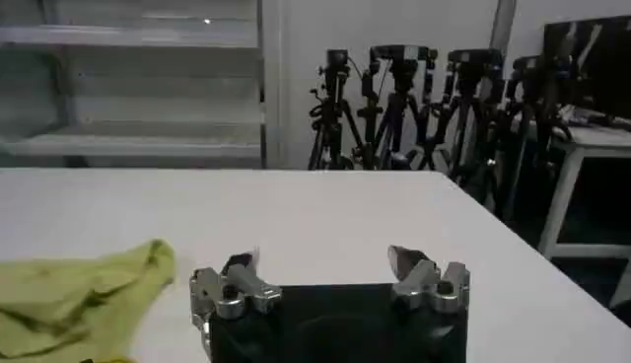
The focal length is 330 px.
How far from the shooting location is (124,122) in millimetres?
1420

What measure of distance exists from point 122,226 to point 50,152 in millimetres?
921

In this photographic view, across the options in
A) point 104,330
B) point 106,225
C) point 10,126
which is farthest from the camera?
point 10,126

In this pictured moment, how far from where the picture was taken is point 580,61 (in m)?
1.34

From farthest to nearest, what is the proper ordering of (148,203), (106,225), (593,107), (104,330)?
1. (593,107)
2. (148,203)
3. (106,225)
4. (104,330)

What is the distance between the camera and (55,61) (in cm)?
133.9

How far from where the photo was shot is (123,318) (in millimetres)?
314

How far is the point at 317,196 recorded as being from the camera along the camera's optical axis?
1.997ft

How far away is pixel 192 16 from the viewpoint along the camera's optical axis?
1374mm

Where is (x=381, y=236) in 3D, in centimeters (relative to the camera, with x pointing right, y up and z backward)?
(9.0, -7.1, -47.9)

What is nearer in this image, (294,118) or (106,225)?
(106,225)

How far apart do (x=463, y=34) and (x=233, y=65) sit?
112.1 cm

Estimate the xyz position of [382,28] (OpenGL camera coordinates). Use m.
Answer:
(0.299, 0.763, -1.554)

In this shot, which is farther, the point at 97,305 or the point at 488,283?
the point at 488,283

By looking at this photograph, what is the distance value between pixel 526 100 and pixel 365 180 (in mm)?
982

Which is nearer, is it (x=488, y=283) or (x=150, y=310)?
(x=150, y=310)

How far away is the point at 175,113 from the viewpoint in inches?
57.46

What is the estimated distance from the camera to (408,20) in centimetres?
155.2

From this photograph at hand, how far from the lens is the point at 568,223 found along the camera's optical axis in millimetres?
1388

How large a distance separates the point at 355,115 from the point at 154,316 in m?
1.37

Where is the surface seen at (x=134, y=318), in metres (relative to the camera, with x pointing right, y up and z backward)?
(-0.180, -0.126, -0.315)

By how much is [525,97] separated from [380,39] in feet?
2.28

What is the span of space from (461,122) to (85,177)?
1.23 metres
